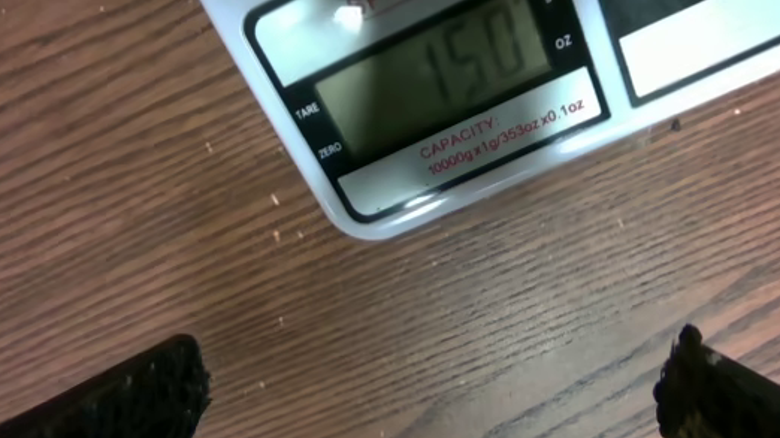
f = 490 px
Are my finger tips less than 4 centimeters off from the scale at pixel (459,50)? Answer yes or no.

no

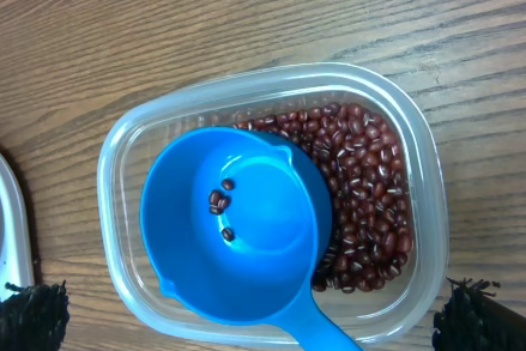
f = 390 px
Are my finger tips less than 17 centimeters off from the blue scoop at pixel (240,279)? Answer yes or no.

yes

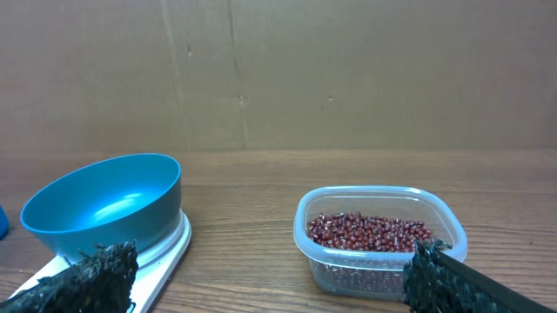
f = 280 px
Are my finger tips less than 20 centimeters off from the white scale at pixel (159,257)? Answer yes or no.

no

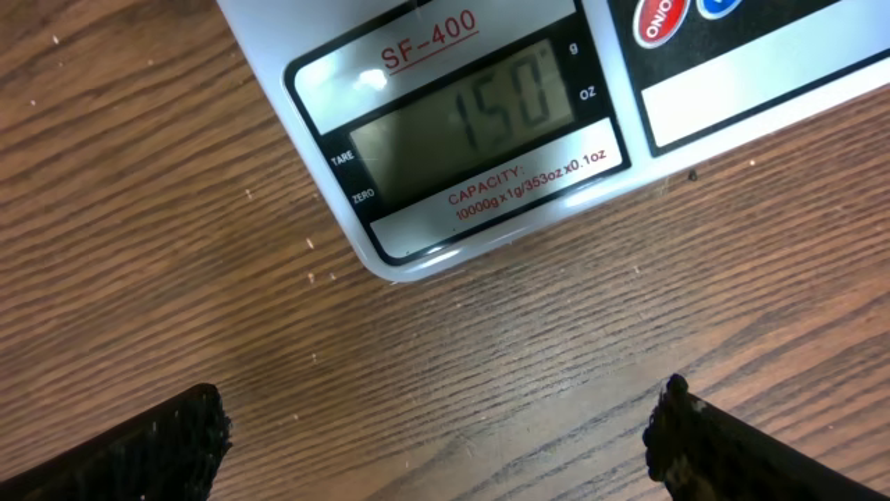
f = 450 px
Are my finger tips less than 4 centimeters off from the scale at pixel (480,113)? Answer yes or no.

no

